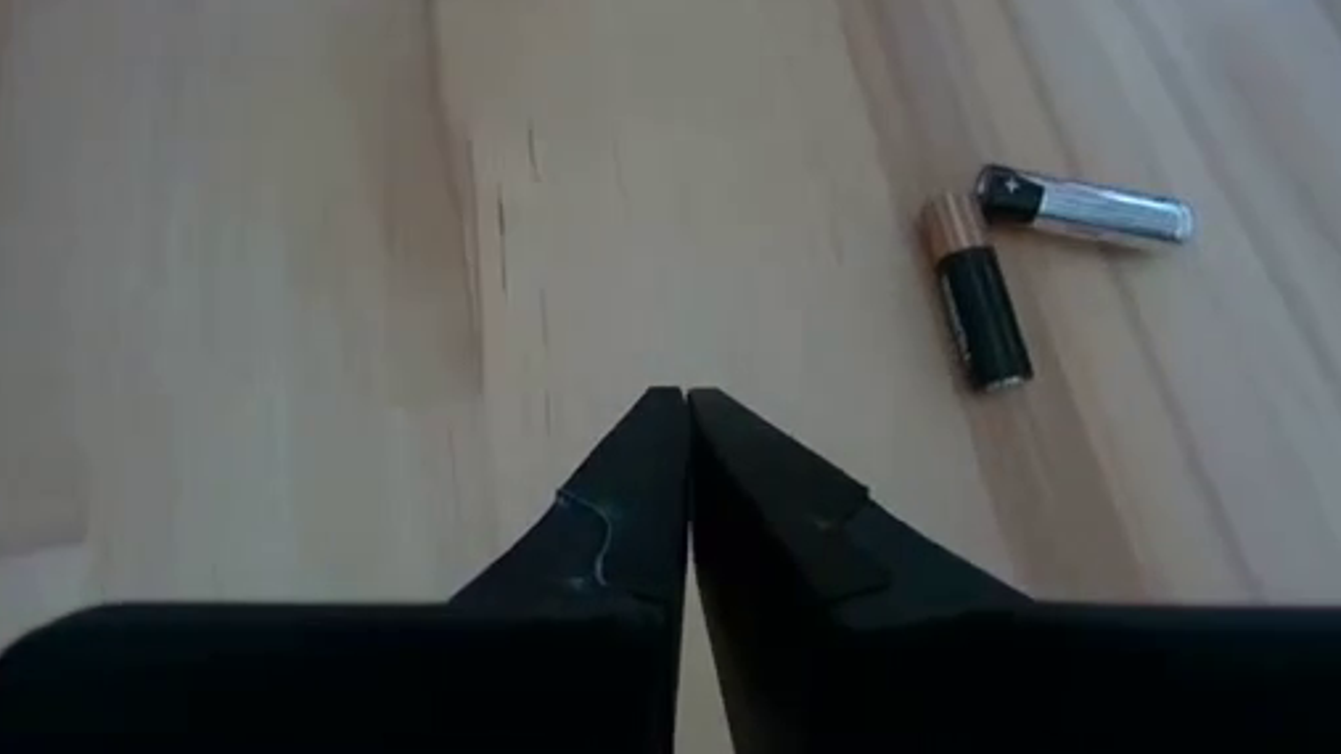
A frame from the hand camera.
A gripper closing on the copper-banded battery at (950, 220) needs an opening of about 1.5cm.
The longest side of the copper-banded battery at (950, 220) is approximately 4.8cm.
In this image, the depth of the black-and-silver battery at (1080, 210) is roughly 20.7cm.
